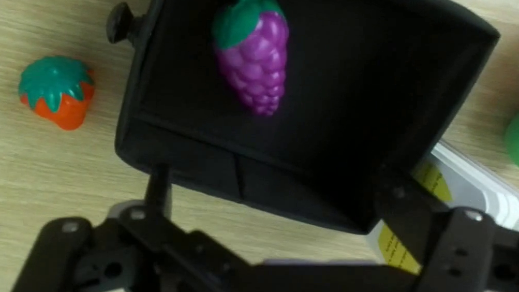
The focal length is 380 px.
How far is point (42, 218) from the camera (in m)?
0.310
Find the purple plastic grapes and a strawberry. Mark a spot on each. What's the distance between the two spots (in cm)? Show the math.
Purple plastic grapes: at (256, 64), depth ≈ 20.3 cm
Strawberry: at (58, 93), depth ≈ 22.1 cm
Offset in the image plane ≈ 11.4 cm
Depth offset = 22.1 - 20.3 = 1.8 cm
Total distance = sqrt(offset in the image plane^2 + depth offset^2) = sqrt(11.4^2 + 1.8^2) = 11.5 cm
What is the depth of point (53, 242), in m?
0.100
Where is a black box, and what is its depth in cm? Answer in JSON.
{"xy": [184, 153], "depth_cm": 23.0}
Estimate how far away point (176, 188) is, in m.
0.299
